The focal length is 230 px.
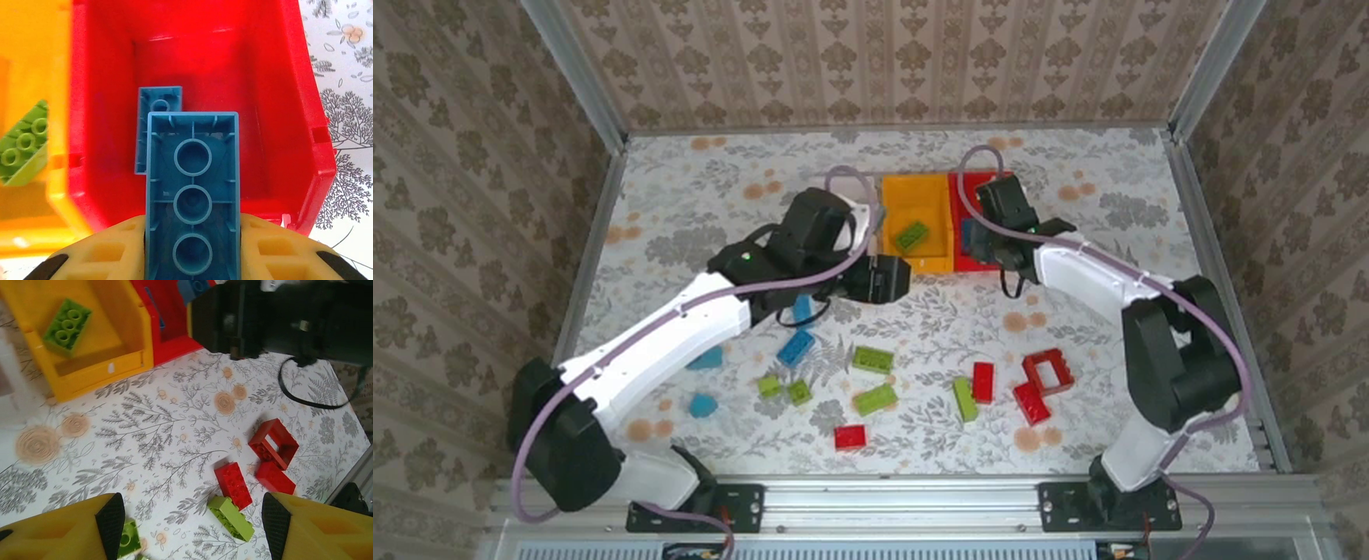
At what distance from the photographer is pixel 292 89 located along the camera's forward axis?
112 millimetres

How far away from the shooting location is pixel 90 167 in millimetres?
110

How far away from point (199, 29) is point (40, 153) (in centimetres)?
16.2

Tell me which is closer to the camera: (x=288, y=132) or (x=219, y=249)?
(x=219, y=249)

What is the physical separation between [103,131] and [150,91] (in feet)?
0.17

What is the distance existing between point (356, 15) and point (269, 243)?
0.21m

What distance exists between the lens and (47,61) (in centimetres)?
20.4

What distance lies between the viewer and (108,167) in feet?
0.41

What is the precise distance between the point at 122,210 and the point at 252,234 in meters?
0.09

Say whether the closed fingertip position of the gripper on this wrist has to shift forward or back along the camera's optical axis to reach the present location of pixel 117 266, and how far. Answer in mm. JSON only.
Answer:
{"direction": "back", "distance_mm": 36}

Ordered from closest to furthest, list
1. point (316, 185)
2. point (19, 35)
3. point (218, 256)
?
point (218, 256) → point (316, 185) → point (19, 35)

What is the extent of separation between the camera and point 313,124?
0.10m

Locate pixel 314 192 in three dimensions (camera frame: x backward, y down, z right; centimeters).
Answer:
(-10.6, 2.5, 5.9)

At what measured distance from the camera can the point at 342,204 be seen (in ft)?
0.54

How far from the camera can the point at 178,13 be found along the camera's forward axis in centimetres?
17.3

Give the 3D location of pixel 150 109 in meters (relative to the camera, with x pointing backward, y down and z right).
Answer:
(-0.163, -0.022, -0.027)

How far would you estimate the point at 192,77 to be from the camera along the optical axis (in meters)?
0.19

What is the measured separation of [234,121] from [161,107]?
8.7 cm

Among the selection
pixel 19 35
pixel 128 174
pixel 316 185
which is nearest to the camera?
pixel 316 185

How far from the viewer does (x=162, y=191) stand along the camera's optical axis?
0.09 m

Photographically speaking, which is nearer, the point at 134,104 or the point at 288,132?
the point at 288,132

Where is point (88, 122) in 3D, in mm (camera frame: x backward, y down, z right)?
(-112, -8, -50)

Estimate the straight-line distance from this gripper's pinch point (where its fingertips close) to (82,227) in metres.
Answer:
0.06

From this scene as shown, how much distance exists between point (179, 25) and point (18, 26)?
4.76 inches

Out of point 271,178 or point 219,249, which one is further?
point 271,178

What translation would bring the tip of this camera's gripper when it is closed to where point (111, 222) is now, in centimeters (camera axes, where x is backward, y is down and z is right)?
(-2.9, 0.9, -4.2)

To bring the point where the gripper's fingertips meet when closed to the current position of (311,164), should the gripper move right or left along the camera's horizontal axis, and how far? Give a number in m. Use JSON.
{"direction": "right", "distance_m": 0.054}
